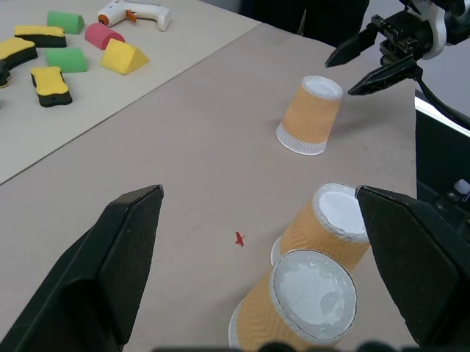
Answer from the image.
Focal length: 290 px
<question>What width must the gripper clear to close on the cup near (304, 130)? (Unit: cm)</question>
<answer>6.1</answer>
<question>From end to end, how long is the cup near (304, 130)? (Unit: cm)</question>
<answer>9.8</answer>
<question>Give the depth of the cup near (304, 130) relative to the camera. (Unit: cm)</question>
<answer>36.5</answer>
